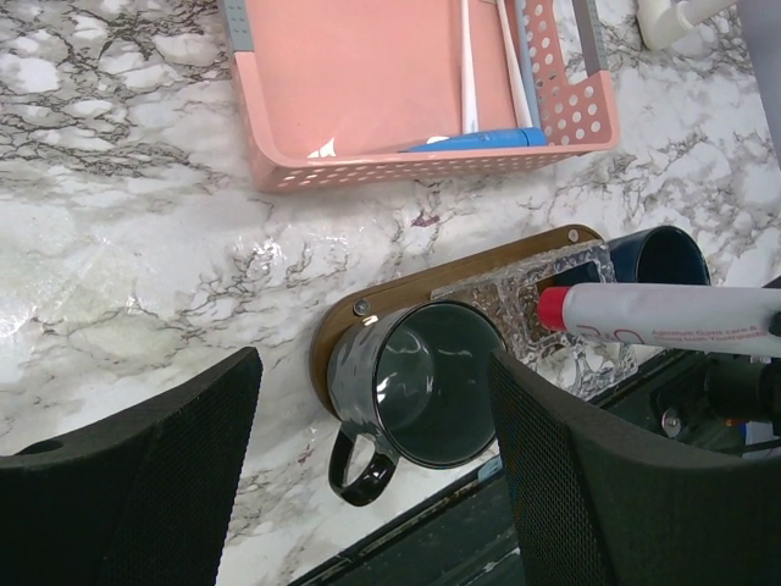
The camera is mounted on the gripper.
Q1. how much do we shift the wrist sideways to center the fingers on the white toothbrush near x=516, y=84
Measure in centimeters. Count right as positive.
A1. 11.9

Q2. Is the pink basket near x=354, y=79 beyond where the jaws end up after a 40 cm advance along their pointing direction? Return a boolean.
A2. False

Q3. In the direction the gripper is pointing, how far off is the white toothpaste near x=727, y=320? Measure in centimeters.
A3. 4.4

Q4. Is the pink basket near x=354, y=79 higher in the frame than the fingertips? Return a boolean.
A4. True

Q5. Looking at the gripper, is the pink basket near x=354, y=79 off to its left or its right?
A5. left

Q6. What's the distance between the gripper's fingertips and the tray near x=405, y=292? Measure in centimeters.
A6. 20.3

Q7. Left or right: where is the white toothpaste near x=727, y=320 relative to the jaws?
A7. right

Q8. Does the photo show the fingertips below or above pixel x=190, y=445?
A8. Above

